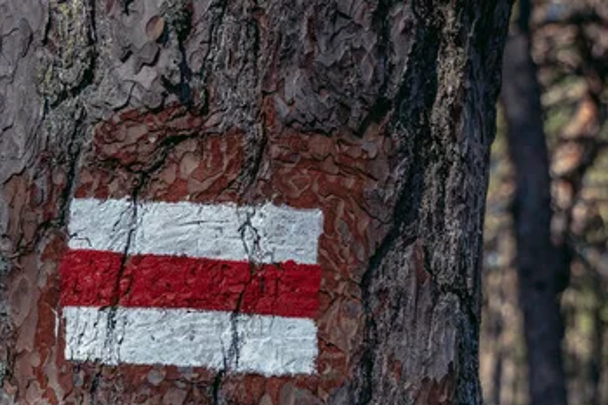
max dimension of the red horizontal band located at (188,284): 15 centimeters
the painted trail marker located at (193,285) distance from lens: 79 centimeters
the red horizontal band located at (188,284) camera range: 79 centimeters
